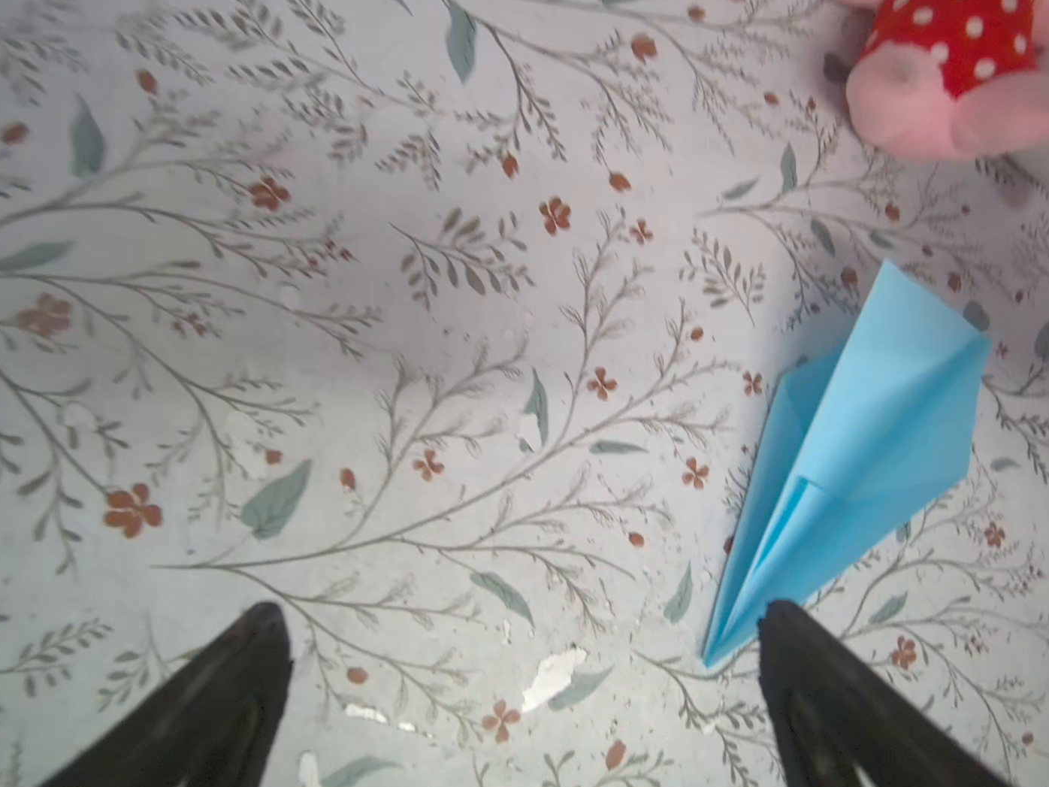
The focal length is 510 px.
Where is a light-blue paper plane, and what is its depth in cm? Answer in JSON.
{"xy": [865, 449], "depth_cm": 23.8}
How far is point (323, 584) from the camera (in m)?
0.20
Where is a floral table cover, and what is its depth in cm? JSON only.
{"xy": [369, 220], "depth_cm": 22.3}
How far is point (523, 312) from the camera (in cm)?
23.5
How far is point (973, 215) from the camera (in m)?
0.31
